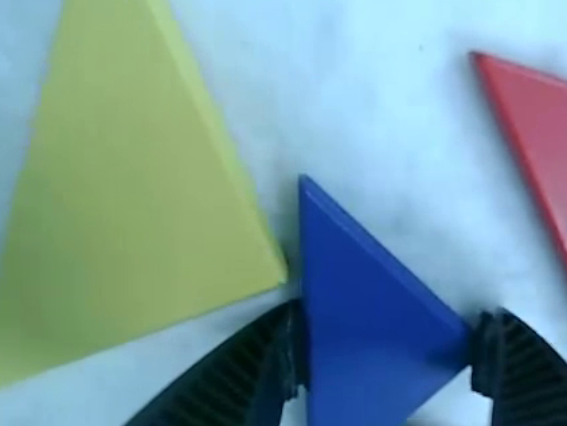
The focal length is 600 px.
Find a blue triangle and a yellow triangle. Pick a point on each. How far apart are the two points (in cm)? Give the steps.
Blue triangle: at (388, 343), depth: about 11.3 cm
Yellow triangle: at (137, 229), depth: about 10.8 cm
Offset in the image plane: about 5.0 cm
Depth offset = 11.3 - 10.8 = 0.5 cm
Straight-line distance = sqrt(offset in the image plane^2 + depth offset^2) = sqrt(5.0^2 + 0.5^2) = 5.0 cm
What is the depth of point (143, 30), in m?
0.096
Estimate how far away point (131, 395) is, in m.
0.126
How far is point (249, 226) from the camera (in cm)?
10.7
